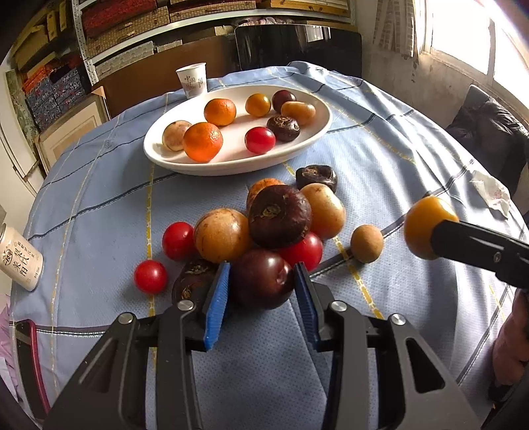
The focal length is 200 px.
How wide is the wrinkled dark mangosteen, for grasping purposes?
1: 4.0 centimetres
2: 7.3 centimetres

1

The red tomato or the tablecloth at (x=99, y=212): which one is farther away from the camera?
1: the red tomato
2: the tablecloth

2

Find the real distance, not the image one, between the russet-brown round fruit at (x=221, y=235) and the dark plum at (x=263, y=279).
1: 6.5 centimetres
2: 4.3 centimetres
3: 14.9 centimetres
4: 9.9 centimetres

2

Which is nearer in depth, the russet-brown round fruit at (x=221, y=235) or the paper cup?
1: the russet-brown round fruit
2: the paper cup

1

